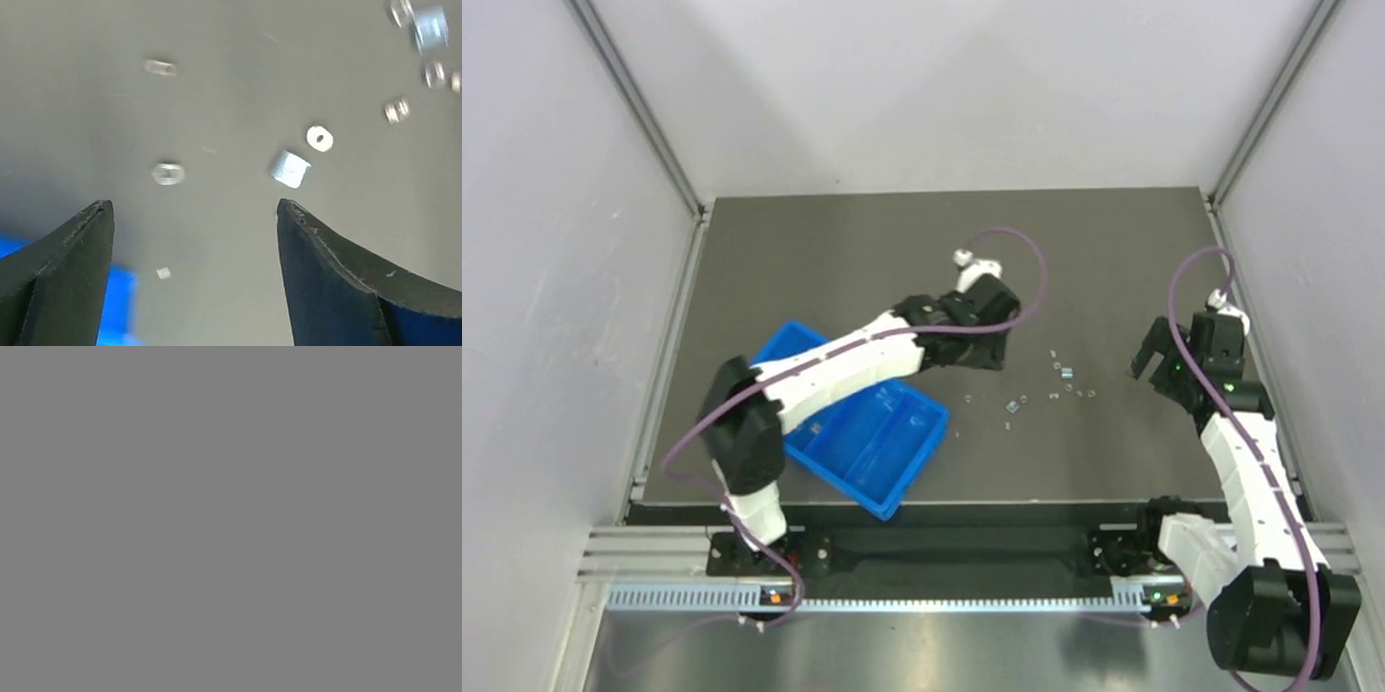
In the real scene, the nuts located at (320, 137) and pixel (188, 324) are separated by 158 mm, point to point.
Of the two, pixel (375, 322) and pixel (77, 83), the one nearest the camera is pixel (375, 322).
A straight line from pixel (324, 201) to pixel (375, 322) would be 242 mm long.
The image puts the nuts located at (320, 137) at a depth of 296 mm.
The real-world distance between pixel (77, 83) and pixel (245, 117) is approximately 106 mm.
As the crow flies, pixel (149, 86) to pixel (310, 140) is 109 mm.
